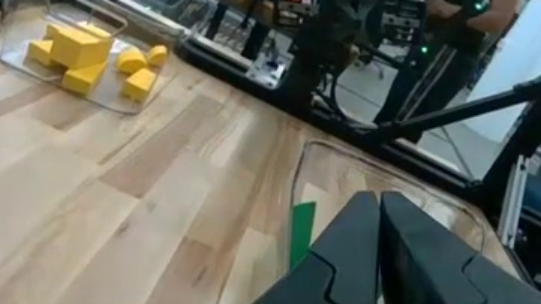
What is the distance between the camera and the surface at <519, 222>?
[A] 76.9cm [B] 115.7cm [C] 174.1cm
A
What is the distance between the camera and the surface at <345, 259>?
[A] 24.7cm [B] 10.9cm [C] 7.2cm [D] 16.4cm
C
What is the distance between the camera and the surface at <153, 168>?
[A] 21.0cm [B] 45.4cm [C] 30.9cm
B
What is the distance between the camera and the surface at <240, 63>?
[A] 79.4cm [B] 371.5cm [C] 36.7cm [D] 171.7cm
A
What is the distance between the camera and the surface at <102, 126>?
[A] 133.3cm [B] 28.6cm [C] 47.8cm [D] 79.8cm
C
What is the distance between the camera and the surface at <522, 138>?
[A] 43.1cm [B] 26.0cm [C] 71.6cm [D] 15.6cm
C
